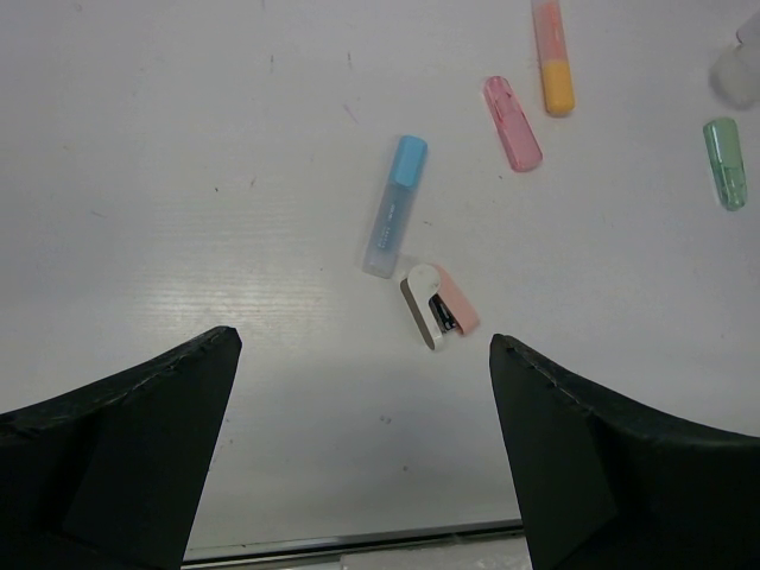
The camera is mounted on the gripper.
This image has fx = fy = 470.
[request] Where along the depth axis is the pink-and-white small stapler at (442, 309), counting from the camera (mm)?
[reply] I'd estimate 352 mm.
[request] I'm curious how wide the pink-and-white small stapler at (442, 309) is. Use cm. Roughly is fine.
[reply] About 4 cm.
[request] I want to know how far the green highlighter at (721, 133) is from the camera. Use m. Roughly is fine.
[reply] About 0.42 m from the camera.
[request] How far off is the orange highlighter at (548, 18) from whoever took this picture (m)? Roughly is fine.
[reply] That's 0.41 m.
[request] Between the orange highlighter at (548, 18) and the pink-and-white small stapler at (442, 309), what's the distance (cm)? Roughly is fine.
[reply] Best guess: 28 cm.
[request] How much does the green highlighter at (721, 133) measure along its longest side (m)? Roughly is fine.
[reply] My estimate is 0.08 m.
